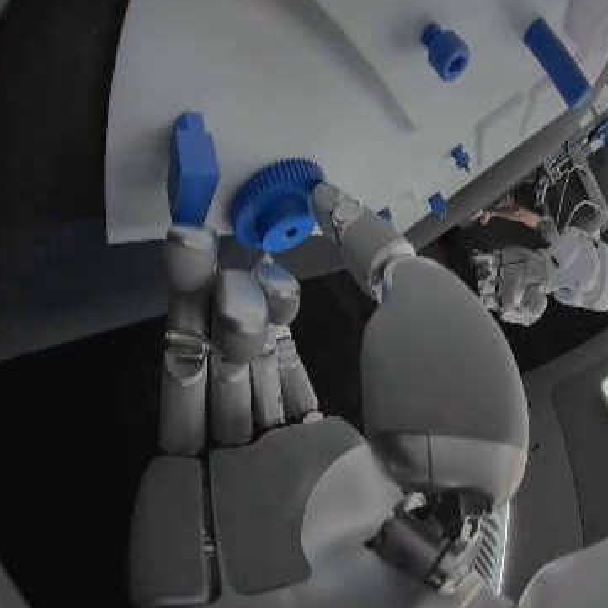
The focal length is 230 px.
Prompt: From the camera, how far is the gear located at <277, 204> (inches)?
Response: 4.5 in

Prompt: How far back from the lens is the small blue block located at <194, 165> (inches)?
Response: 2.3 in

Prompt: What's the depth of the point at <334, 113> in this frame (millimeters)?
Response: 90 mm

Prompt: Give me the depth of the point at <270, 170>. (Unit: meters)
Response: 0.104 m

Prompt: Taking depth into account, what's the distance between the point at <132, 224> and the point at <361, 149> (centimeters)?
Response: 13.2 cm

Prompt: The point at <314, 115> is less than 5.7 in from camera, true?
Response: yes

